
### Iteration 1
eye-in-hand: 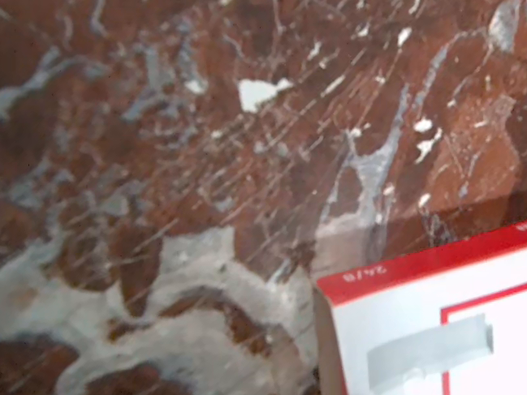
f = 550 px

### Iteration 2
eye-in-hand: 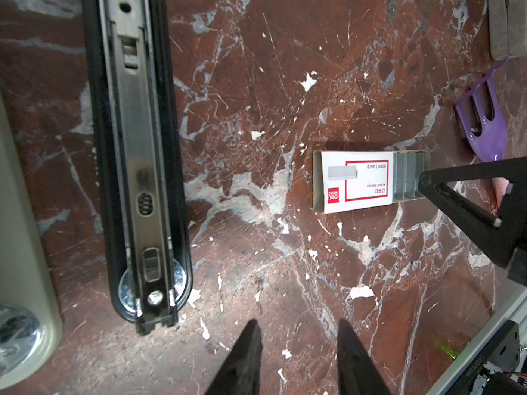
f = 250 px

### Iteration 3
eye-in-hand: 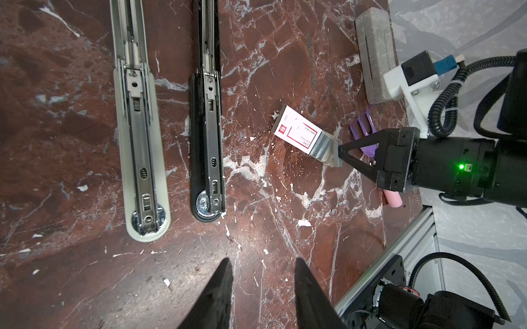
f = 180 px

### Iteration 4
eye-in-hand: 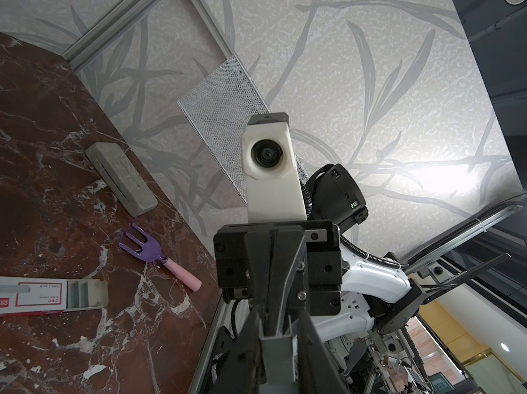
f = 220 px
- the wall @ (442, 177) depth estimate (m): 0.676
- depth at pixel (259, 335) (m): 0.084
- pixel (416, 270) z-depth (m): 0.724
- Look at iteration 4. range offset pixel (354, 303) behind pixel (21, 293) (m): 0.141
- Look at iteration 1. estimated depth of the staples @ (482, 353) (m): 0.099
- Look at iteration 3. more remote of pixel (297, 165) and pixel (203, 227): pixel (297, 165)
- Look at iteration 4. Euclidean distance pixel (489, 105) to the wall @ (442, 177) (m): 0.233
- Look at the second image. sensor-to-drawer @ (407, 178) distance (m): 0.195
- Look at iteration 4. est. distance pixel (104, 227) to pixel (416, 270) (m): 0.888
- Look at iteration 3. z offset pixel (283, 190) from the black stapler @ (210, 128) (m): 0.078
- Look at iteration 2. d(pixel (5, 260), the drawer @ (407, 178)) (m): 0.240
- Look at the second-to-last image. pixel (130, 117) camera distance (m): 0.156
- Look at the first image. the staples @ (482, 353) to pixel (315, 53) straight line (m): 0.061
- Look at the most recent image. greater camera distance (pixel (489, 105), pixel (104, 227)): pixel (489, 105)
